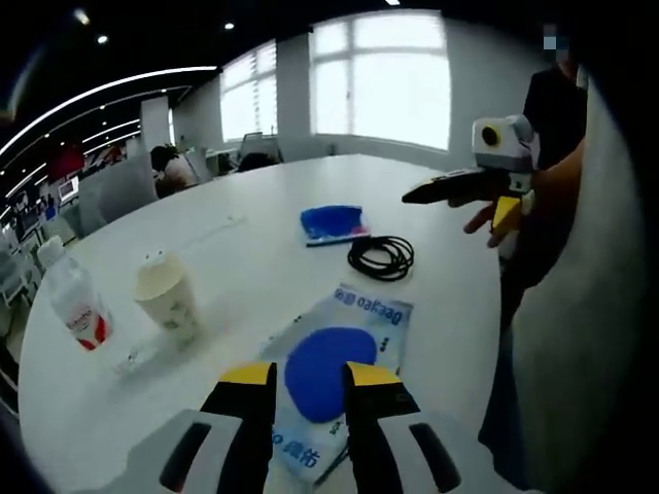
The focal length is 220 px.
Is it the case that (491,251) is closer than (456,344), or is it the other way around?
(456,344)

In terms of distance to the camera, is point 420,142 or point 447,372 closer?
point 447,372

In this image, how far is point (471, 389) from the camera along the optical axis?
0.157m

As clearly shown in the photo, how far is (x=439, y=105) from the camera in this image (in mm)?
1549

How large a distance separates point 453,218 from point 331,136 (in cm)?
247.4

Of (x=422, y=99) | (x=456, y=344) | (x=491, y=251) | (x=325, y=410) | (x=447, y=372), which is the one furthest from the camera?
(x=422, y=99)

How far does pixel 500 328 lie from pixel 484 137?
10.00 inches

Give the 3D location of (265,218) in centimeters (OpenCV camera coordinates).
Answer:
(-13.4, -8.9, 49.9)

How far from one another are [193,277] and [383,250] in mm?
336

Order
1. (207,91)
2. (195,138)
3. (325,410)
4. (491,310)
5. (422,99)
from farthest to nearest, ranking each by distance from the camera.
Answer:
(195,138)
(207,91)
(422,99)
(491,310)
(325,410)

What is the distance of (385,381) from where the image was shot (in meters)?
0.087

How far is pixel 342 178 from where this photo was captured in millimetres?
793

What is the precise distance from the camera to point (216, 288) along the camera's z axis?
30.0 cm

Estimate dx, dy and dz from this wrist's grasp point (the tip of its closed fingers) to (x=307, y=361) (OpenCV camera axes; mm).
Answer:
(-12, 55, 78)

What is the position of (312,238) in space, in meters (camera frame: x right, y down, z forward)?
(-0.018, -0.035, 0.410)

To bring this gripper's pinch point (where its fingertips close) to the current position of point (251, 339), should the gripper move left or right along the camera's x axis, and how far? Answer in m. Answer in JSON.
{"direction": "left", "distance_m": 0.078}

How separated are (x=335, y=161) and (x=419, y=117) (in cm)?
144.7

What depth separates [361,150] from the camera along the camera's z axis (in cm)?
236.7

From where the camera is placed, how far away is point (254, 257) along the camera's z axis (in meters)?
0.365

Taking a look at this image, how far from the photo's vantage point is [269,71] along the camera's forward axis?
2481 mm

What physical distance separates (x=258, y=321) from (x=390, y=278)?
0.195 meters

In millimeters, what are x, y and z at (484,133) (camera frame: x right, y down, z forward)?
(202, -154, 183)

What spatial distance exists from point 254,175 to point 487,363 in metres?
0.999

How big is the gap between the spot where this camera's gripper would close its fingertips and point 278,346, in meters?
0.111

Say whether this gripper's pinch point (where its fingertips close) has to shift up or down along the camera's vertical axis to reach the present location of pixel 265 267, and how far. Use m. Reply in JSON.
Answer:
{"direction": "up", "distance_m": 0.034}

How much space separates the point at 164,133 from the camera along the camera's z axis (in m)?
3.537

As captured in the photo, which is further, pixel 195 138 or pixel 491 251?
pixel 195 138
